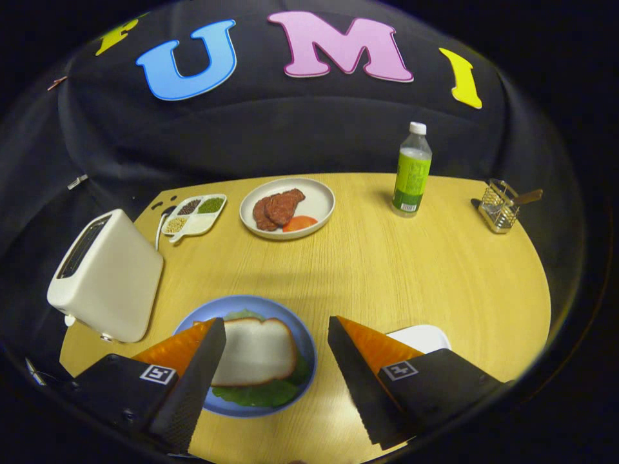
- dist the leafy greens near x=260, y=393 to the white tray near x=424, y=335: 22.3 centimetres.
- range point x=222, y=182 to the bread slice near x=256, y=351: 56.9 centimetres.
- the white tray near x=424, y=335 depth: 22.1 centimetres.
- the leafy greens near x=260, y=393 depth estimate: 16.8 centimetres.
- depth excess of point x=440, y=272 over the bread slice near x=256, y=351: 10.1 centimetres.
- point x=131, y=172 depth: 57.9 centimetres.
